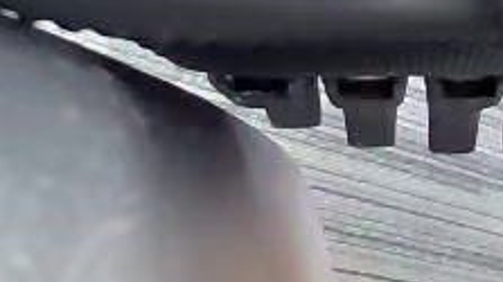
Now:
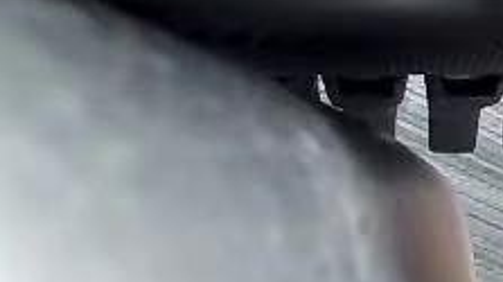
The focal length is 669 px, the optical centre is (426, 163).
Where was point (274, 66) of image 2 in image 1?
on the gripper
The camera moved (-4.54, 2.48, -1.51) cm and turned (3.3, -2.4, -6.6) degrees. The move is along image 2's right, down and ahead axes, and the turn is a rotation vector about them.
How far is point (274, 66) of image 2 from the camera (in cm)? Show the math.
Same point in image 1: it moves with the camera, so can't triangulate
Estimated depth: about 8.8 cm
